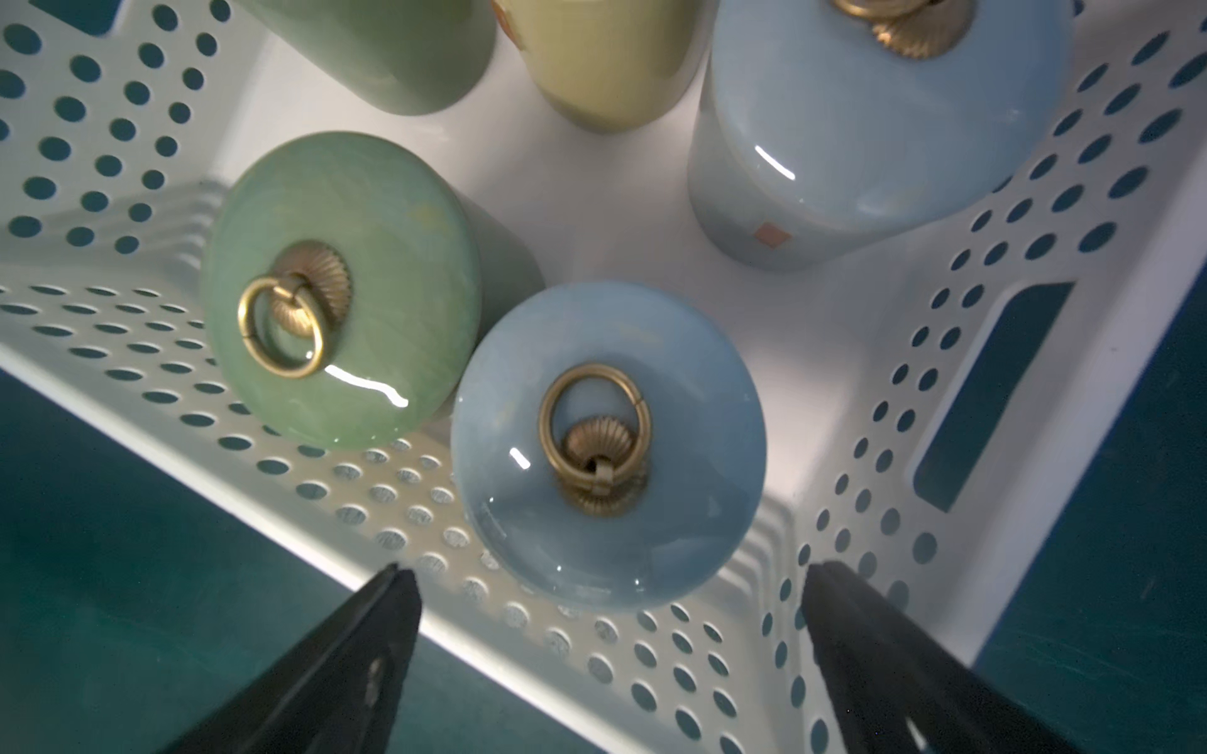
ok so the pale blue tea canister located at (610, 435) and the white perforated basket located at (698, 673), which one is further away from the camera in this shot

white perforated basket

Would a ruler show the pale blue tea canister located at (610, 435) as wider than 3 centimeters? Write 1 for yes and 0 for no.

1

